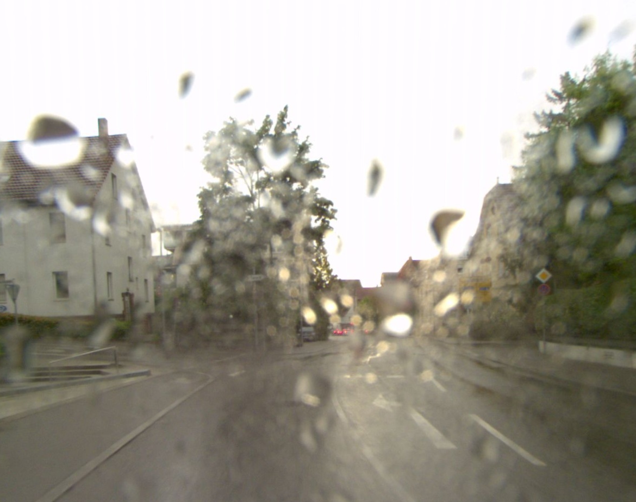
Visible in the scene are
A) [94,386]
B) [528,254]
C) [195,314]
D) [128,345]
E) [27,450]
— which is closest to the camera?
[27,450]

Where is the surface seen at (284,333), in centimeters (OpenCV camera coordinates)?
(-251, 570, 3356)

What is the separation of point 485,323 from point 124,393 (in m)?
38.8

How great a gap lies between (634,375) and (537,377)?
2.35 meters

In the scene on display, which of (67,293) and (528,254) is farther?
(528,254)

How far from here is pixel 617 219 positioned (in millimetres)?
16496

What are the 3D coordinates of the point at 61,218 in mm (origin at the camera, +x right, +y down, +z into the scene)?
(-14432, -1814, 26910)

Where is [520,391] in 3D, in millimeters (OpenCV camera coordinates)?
(4972, 3544, 12480)

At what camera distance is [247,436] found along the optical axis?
7.09 m

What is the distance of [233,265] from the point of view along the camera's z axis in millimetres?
31496

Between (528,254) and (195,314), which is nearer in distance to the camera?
(195,314)

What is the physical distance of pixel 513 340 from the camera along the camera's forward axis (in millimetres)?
34750

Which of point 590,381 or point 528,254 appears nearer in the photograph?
point 590,381

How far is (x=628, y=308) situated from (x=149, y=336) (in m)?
25.1

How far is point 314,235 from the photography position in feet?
97.6

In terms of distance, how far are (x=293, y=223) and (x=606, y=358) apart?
64.4 ft

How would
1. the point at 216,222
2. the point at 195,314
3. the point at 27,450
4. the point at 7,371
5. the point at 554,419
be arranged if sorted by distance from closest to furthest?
the point at 27,450, the point at 554,419, the point at 7,371, the point at 195,314, the point at 216,222

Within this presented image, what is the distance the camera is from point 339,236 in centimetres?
3136

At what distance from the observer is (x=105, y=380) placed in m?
13.5

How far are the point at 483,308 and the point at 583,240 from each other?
25.9m

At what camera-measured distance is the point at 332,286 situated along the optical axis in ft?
195

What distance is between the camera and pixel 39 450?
6017 mm

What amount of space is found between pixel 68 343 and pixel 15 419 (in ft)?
54.0
